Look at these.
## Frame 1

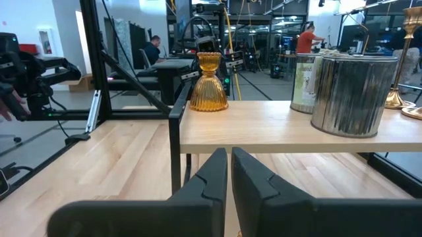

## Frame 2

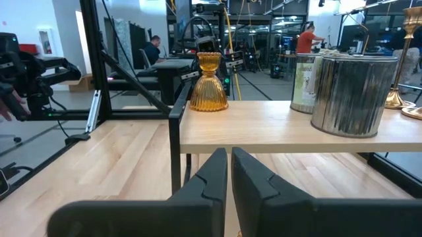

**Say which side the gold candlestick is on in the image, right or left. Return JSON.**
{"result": "right"}

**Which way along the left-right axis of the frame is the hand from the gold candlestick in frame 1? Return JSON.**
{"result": "left"}

